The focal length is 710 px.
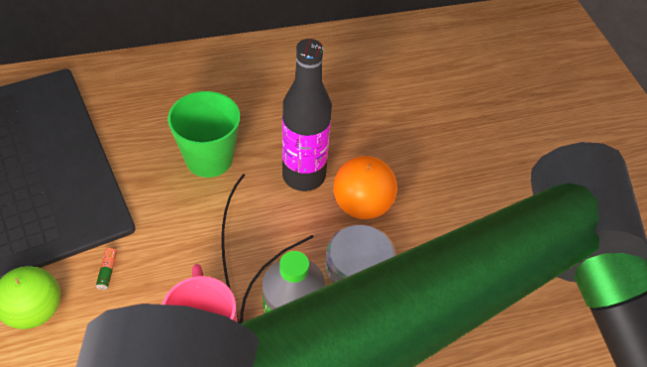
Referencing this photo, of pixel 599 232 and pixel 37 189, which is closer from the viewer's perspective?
pixel 599 232

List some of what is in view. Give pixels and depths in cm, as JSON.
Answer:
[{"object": "cup", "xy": [205, 125], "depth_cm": 97.9}, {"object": "can", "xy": [356, 250], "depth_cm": 86.8}, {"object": "laptop", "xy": [20, 183], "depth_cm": 93.1}]

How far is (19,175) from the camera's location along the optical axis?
93.9 centimetres

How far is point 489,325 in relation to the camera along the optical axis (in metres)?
0.854

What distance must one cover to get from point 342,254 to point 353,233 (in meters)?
0.033

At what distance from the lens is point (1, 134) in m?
0.977

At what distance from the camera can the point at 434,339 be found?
0.386 metres

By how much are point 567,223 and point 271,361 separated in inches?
10.67

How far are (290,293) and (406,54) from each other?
533 millimetres

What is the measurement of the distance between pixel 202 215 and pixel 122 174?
12.9 centimetres

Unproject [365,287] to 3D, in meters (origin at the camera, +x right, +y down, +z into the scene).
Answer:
(0.022, 0.054, 0.374)

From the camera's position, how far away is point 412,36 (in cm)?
116.0

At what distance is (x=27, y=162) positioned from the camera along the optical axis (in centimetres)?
95.2

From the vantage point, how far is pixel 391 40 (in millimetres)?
1151

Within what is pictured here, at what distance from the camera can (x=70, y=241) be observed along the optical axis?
88.4cm

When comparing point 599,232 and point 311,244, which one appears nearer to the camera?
point 599,232

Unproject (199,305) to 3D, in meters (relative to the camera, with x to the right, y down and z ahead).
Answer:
(-0.137, 0.136, 0.801)
